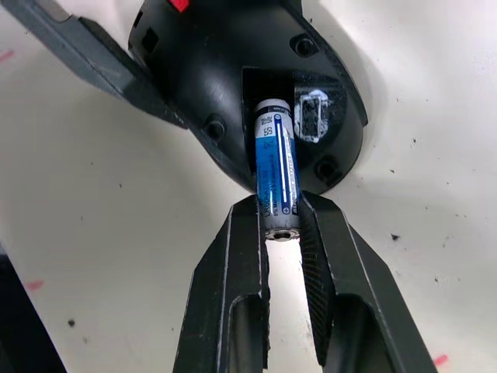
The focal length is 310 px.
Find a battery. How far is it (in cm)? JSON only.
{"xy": [278, 190], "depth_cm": 9.3}
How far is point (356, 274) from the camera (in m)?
0.062
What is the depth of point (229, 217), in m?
0.082
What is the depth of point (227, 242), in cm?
7.1
